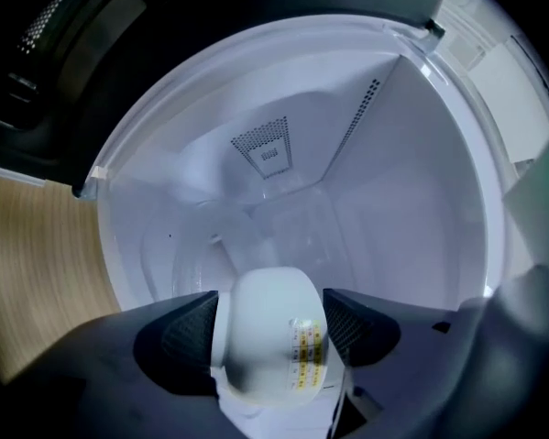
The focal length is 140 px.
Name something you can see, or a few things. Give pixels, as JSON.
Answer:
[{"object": "yellow label", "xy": [306, 351]}, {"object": "white bowl", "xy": [267, 338]}]

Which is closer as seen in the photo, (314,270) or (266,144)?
(266,144)

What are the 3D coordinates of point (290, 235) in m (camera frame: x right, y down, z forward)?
(0.033, 0.035, 0.290)

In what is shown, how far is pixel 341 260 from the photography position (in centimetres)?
27.2

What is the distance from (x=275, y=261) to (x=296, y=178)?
174 mm

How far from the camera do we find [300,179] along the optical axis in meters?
0.25

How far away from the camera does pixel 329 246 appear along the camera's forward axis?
0.28m

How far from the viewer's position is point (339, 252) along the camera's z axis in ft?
0.90

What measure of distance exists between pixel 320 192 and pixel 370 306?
0.26 metres

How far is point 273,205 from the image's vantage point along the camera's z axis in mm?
292

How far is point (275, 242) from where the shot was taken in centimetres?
29.2

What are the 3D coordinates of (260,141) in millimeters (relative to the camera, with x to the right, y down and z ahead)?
(-13, -76, 125)

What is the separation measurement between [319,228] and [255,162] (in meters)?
0.19

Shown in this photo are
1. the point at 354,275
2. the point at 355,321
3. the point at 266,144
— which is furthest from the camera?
the point at 354,275

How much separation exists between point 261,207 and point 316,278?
0.634 feet

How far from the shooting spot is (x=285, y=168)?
20.4 cm

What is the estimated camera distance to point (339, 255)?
0.897ft

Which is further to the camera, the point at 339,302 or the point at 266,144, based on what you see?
the point at 266,144
